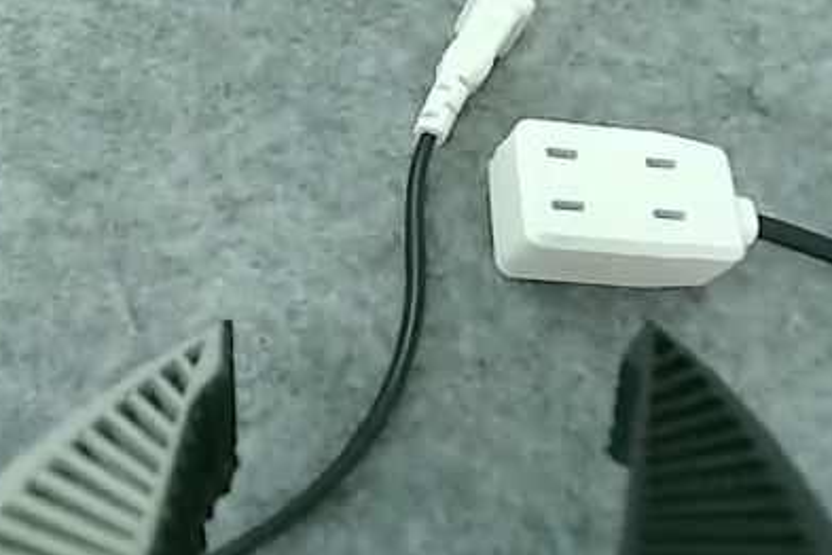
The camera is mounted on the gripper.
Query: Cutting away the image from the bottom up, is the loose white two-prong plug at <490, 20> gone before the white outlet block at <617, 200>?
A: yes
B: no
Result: B
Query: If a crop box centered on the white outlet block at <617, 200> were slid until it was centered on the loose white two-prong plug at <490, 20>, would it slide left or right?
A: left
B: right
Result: A
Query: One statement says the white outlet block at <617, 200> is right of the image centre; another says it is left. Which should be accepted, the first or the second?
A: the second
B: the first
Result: B
